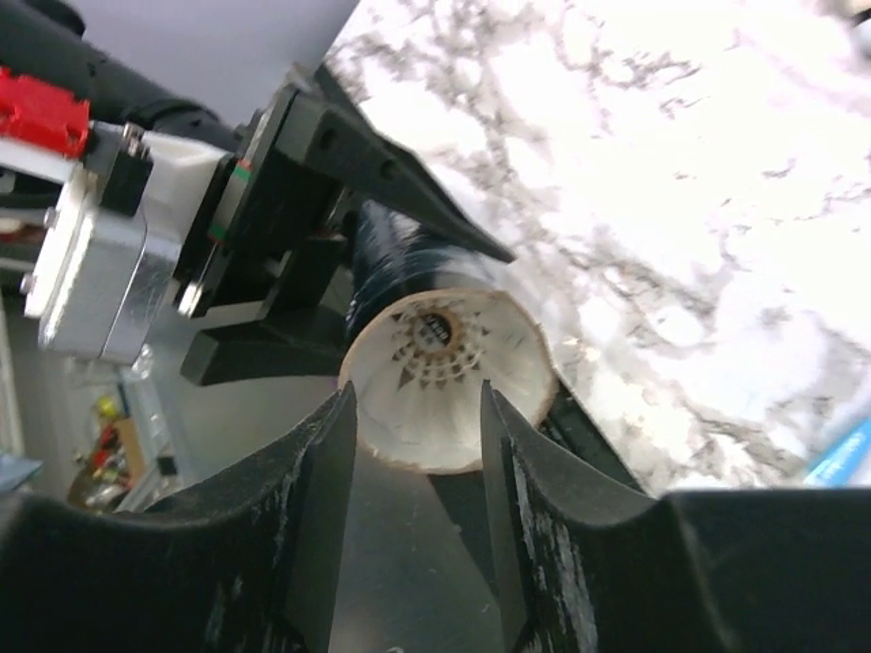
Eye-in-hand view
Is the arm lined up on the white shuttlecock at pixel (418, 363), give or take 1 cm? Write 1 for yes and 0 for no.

0

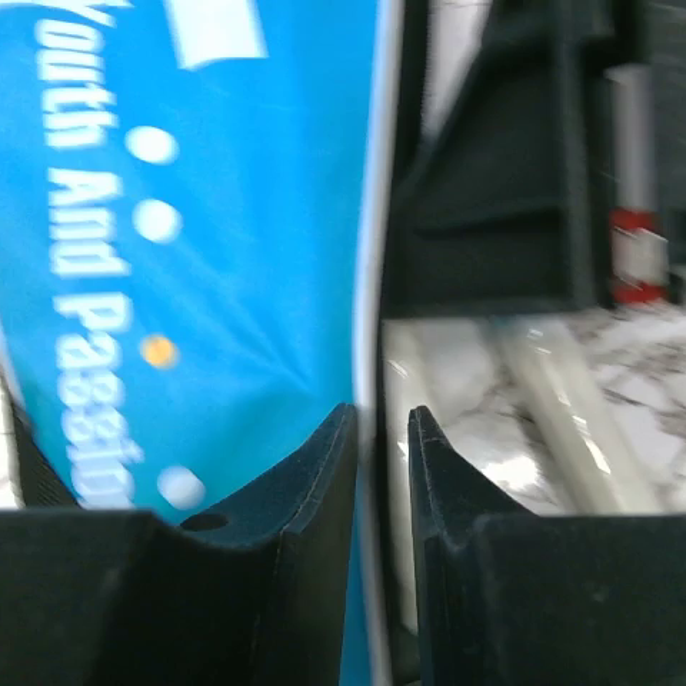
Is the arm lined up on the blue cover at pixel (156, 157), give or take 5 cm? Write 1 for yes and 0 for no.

0

